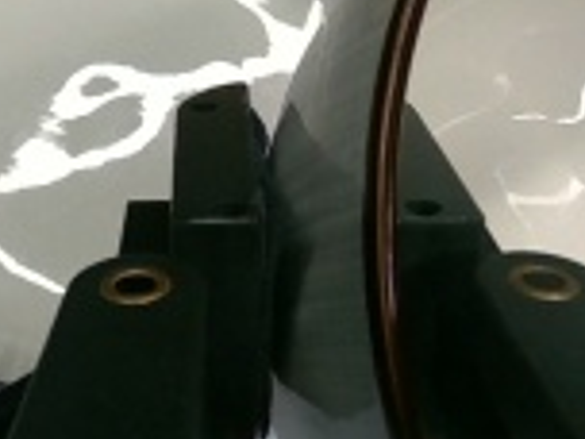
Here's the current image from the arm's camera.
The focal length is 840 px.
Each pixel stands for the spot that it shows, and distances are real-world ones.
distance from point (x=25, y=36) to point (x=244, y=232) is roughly 18.3 centimeters
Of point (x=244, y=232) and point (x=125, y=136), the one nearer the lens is point (x=244, y=232).
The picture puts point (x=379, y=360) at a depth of 7.6 centimeters.
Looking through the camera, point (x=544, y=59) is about 15.0 centimeters away.
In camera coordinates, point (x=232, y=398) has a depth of 8.2 centimeters.
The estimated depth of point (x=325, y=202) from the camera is 8.8 centimeters.
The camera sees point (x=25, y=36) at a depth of 24.2 centimeters.
